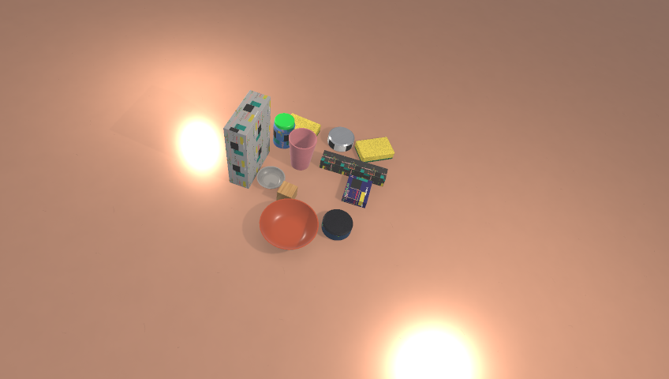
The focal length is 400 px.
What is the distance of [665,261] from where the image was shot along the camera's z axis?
121.1cm

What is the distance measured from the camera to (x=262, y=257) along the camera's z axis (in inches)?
40.38

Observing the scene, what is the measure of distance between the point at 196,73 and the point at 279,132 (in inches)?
17.66

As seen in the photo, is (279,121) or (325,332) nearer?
(325,332)

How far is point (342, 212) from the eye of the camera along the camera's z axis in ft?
3.610

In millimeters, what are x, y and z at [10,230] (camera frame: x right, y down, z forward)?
(-796, 100, 971)

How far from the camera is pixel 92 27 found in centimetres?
145.2

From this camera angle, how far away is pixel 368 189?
3.842ft

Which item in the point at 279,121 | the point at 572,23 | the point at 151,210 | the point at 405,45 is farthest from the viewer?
the point at 572,23

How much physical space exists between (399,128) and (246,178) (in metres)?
0.578

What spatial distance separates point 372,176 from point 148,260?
2.135 feet

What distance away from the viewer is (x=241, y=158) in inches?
40.82

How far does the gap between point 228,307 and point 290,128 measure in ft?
1.759

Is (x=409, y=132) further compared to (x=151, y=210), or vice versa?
(x=409, y=132)

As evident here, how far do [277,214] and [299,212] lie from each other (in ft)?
0.200

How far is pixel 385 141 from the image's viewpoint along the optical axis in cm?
129.0

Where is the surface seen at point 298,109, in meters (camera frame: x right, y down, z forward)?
(-0.124, -0.276, 1.361)

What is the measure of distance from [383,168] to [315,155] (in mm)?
218

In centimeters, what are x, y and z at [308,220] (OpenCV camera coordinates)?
(-7.1, 8.6, 108.8)

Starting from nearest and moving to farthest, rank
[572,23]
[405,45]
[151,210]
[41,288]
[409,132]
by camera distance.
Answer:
[41,288] → [151,210] → [409,132] → [405,45] → [572,23]

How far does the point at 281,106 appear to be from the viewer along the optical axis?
4.454ft

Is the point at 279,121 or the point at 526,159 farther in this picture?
the point at 526,159

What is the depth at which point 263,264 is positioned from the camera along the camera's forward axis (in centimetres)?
101.6
